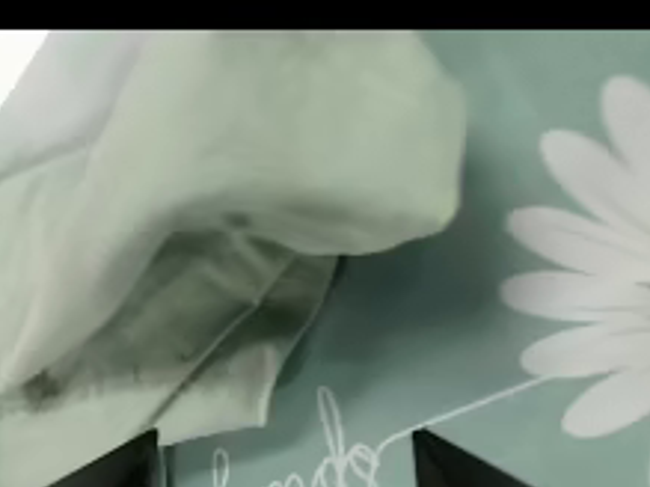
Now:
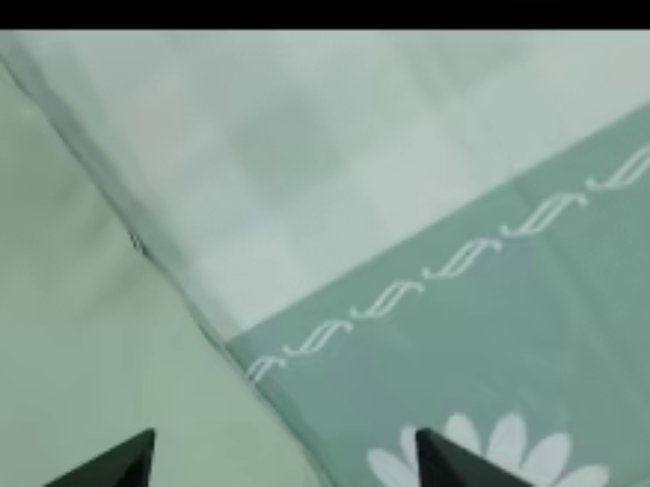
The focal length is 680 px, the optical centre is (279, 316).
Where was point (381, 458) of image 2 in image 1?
[559, 147]
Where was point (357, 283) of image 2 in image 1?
out of view
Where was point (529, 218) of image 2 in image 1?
out of view
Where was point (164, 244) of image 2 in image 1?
out of view
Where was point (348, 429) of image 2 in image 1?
[501, 101]
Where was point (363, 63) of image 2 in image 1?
out of view
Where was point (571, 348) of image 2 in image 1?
out of view
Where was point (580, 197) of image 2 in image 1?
out of view
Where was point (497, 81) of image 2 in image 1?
out of view
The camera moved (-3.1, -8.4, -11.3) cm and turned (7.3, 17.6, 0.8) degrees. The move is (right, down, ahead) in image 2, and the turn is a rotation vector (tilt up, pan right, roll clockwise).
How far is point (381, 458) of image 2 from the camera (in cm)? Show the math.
Same point in image 1: (559, 147)
Lens distortion: small
Without the rotation = (559, 147) rotated by (-7.3, -17.6, -0.8) degrees = (331, 244)
Parallax in y = 244 - 458 = -214 px
Pixels from centre = 244 - 316 = -72 px
Depth = (focal length × move down - pixels from centre × move ahead) / parallax = (680 × (-8.4) - (-72) × (-11.3)) / (-214) = (-5712 - 813.6) / (-214) = -6525.6 / (-214) = 30.5 cm
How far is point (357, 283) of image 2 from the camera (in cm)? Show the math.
Same point in image 1: out of view, so can't triangulate
Depth ≈ 29.4 cm
